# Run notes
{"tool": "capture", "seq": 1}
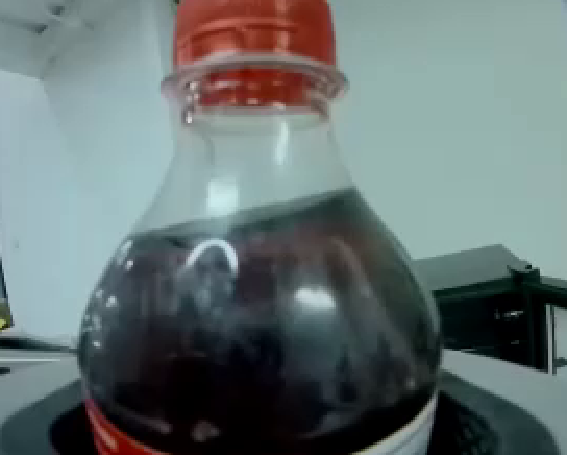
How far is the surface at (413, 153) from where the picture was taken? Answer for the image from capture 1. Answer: 1.180 m
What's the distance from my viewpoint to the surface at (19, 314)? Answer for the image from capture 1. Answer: 2.283 m
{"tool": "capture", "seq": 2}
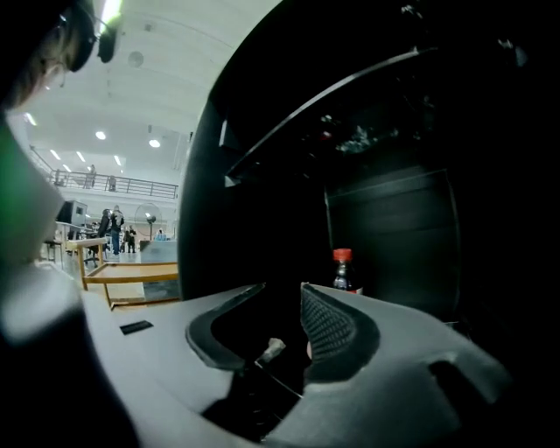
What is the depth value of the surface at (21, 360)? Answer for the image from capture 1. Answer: 0.185 m
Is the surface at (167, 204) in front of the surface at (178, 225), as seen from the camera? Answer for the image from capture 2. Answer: No
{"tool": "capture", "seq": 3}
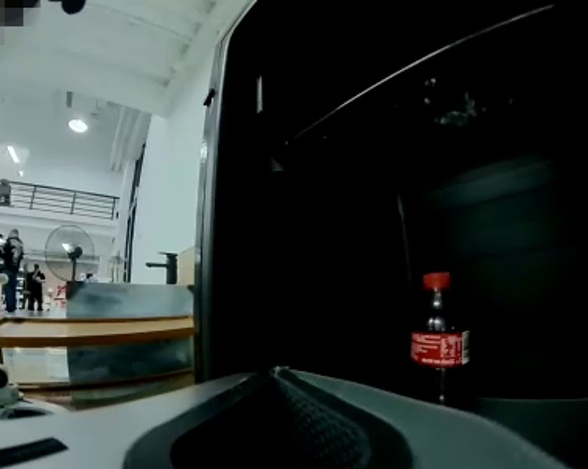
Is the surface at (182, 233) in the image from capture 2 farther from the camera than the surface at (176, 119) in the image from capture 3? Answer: No
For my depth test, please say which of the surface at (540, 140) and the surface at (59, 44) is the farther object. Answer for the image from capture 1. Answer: The surface at (59, 44)
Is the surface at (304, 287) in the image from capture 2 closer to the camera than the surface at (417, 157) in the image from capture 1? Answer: Yes
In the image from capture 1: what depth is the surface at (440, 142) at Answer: 1.133 m
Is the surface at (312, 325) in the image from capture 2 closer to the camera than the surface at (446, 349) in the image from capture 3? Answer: Yes
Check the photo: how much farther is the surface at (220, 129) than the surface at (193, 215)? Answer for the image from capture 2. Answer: 0.042 m
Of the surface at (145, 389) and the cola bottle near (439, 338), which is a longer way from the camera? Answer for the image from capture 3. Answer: The surface at (145, 389)
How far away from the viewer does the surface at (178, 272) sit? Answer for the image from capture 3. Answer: 1.080 m
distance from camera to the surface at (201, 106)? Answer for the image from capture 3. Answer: 1.464 m
